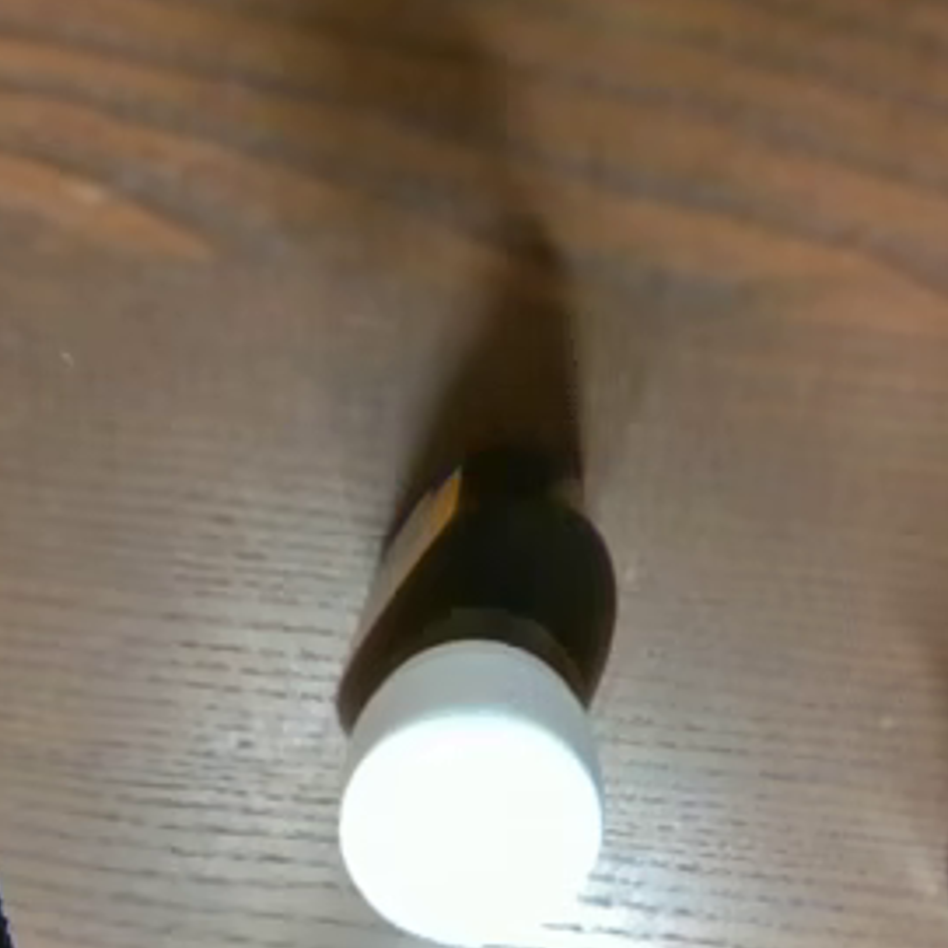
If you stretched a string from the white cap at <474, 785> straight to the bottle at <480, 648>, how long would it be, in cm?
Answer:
1.8 centimetres
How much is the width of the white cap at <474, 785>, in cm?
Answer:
2.8 centimetres
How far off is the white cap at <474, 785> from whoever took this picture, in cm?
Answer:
12.2 centimetres
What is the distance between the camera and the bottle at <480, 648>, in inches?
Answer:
5.3 inches
